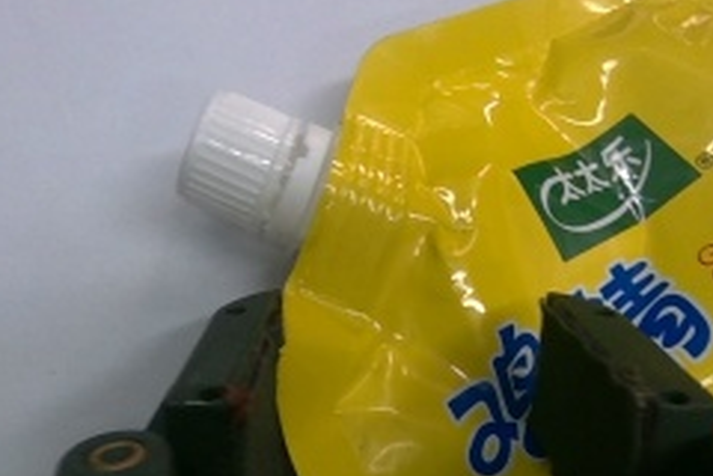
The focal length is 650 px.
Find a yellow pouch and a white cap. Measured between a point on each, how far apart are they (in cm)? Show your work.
Yellow pouch: pixel (652, 141), depth: about 10.5 cm
White cap: pixel (254, 162), depth: about 10.7 cm
Offset across the image: about 6.6 cm
Depth offset = 10.7 - 10.5 = 0.2 cm
Straight-line distance = sqrt(offset across the image^2 + depth offset^2) = sqrt(6.6^2 + 0.2^2) = 6.6 cm
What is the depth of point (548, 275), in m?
0.095
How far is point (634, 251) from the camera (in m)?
0.098
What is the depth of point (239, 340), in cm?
7.9
